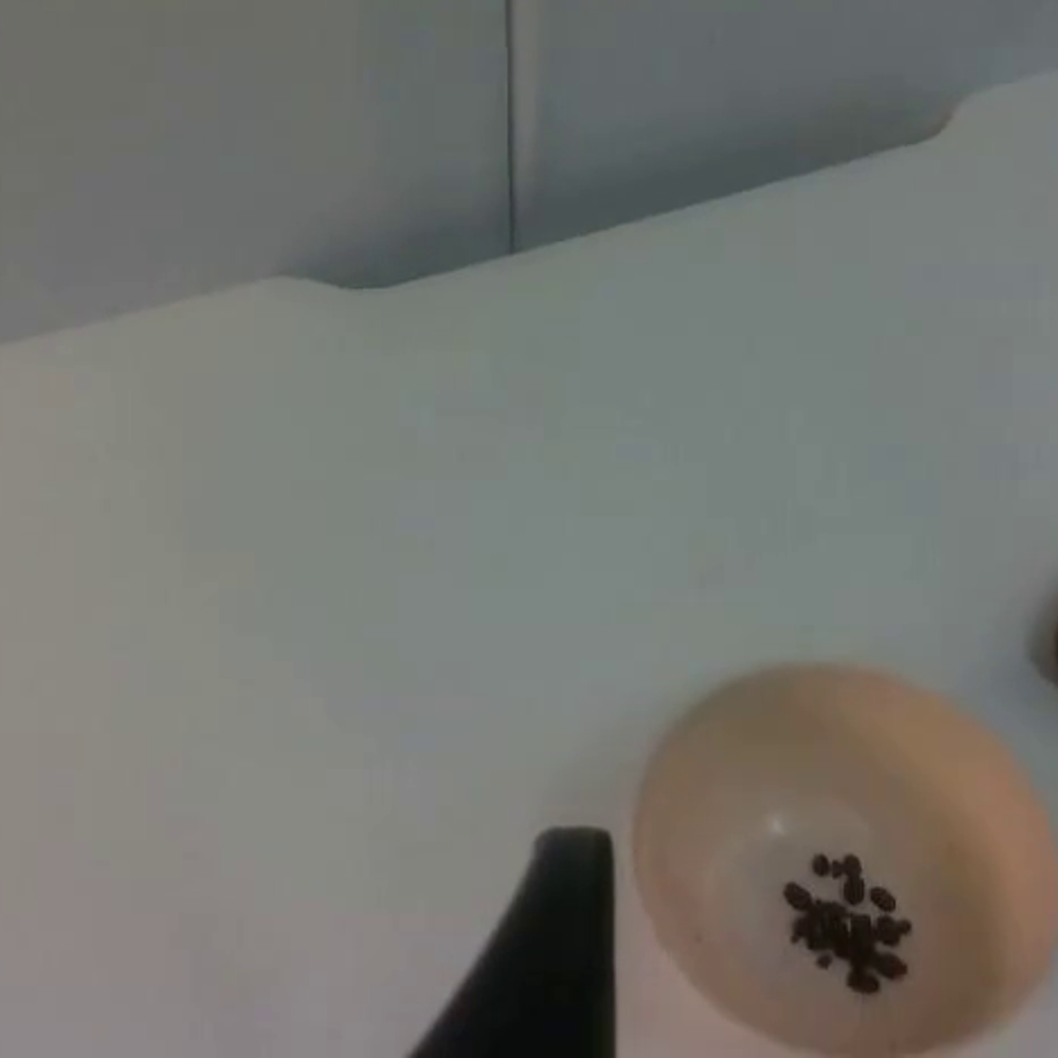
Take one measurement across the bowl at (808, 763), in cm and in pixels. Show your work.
True size ≈ 14.2 cm
Edge pixels: (635, 861), (1056, 861)
Size in the image = 1056 − 635 = 421 px
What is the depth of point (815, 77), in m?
0.762
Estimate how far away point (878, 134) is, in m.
0.823
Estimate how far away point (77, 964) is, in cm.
49.4
